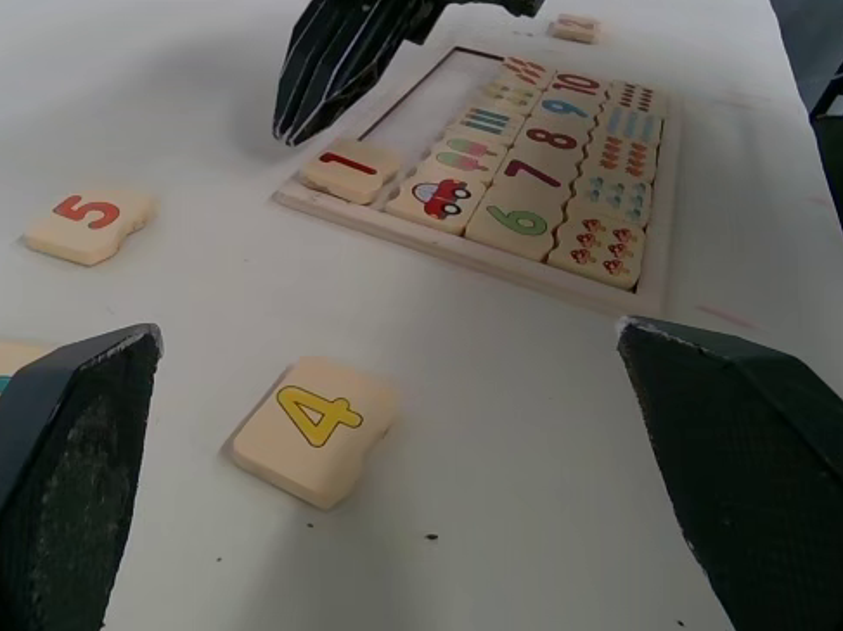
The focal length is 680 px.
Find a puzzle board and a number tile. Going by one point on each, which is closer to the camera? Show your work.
Puzzle board: at (459, 82), depth: about 33.8 cm
Number tile: at (352, 170), depth: about 24.7 cm
Comparison: 24.7 < 33.8
Answer: number tile
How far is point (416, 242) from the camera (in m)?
0.220
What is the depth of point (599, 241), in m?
0.228
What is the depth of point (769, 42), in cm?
45.4
